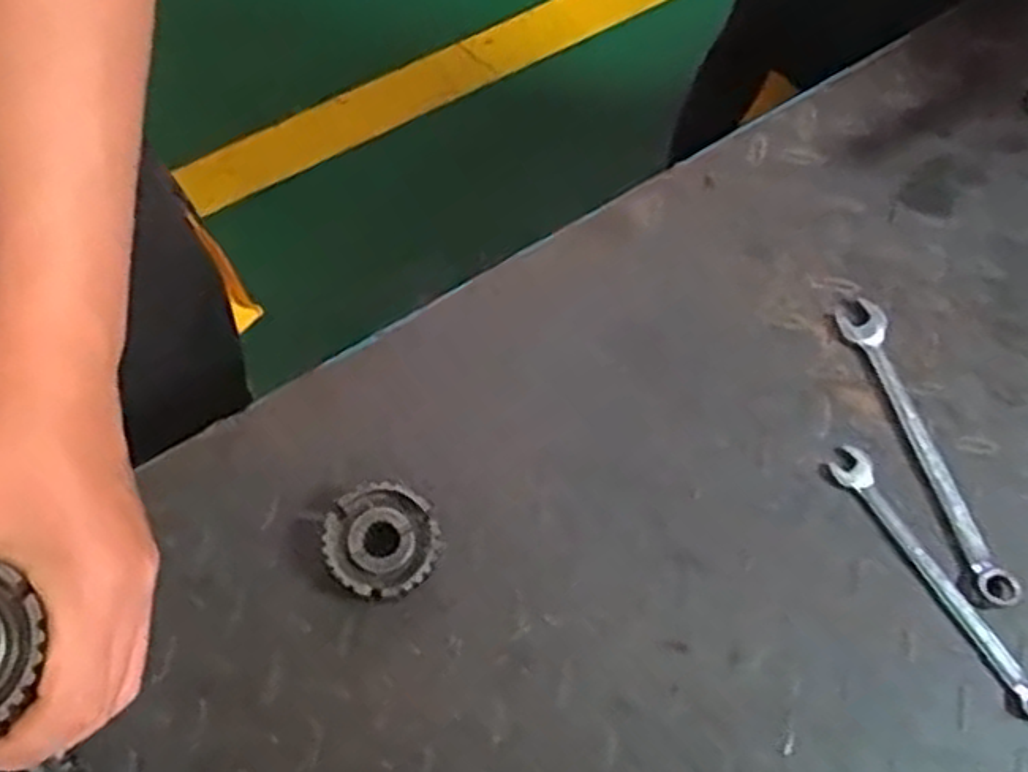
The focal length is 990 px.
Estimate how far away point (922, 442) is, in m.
0.526
